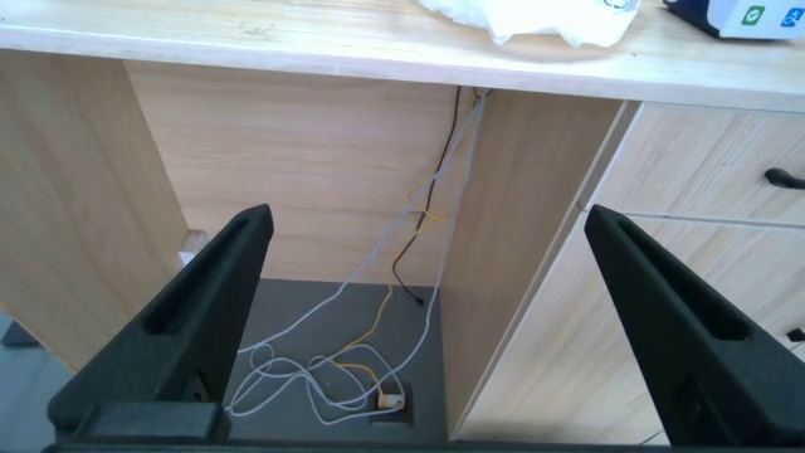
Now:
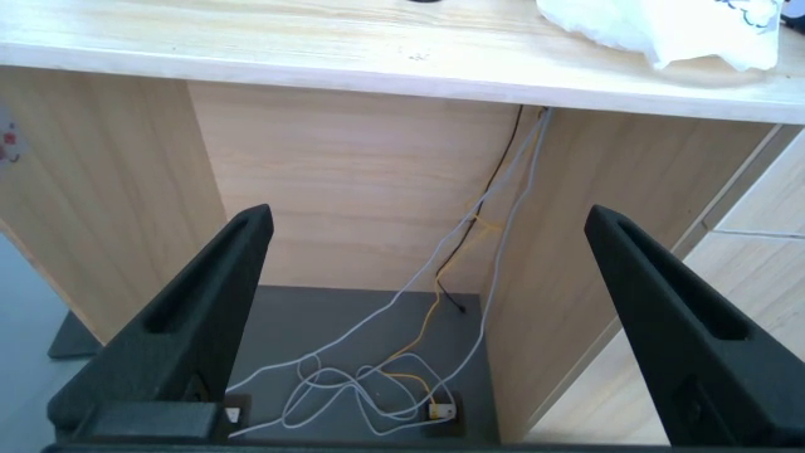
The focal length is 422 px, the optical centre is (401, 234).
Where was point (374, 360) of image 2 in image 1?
[327, 351]
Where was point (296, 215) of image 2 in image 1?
[248, 205]
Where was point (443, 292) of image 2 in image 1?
[400, 285]
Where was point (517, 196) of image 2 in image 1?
[463, 188]
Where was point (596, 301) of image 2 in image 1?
[509, 287]
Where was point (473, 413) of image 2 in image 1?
[421, 403]
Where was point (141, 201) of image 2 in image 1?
[67, 185]
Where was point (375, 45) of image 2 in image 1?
[212, 20]
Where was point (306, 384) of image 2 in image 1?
[257, 373]
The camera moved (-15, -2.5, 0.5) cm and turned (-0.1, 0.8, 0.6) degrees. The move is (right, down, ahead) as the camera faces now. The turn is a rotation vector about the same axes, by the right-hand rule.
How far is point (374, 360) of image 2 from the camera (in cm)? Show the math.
In image 1: (327, 351)
Lens distortion: small
With the camera's turn undone = (327, 351) rotated by (0.1, -0.8, -0.6) degrees = (322, 351)
Parallax in x = 322 - 374 = -52 px
Pixels from centre = 322 - 401 = -79 px
Depth = (focal length * move right - pixels from centre * move ahead) / parallax = (422 * (-15) - (-79) * 0.5) / (-52) = (-6330 - (-39.5)) / (-52) = -6290.5 / (-52) = 121.0 cm
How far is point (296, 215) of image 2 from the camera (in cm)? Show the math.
In image 1: (248, 205)
Lens distortion: small
With the camera's turn undone = (248, 205) rotated by (0.1, -0.8, -0.6) degrees = (241, 206)
Parallax in x = 241 - 296 = -55 px
Pixels from centre = 241 - 401 = -160 px
Depth = (focal length * move right - pixels from centre * move ahead) / parallax = (422 * (-15) - (-160) * 0.5) / (-55) = (-6330 - (-80)) / (-55) = -6250 / (-55) = 113.6 cm
